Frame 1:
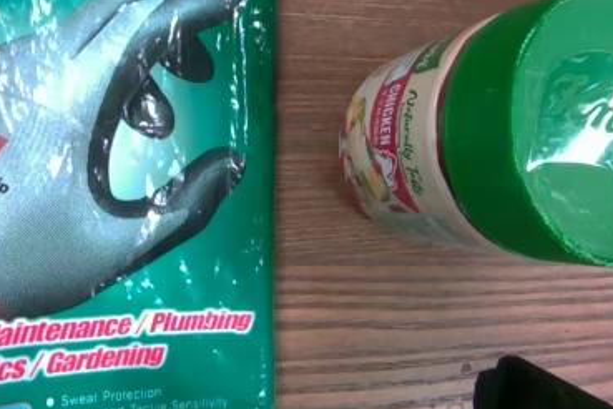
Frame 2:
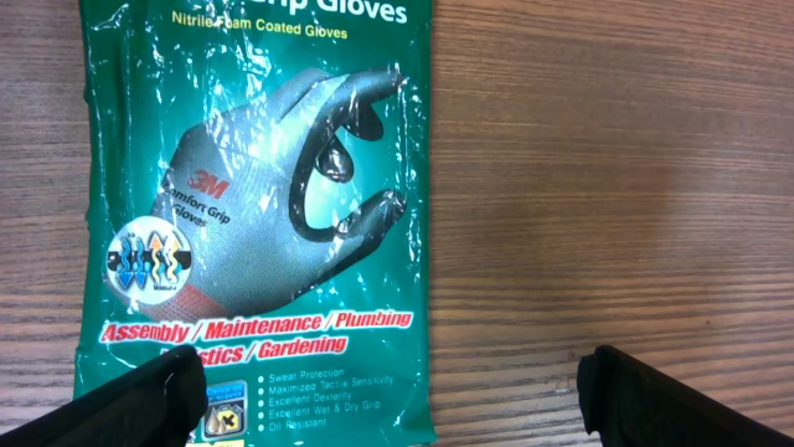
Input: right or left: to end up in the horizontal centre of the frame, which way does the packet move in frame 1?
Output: Right
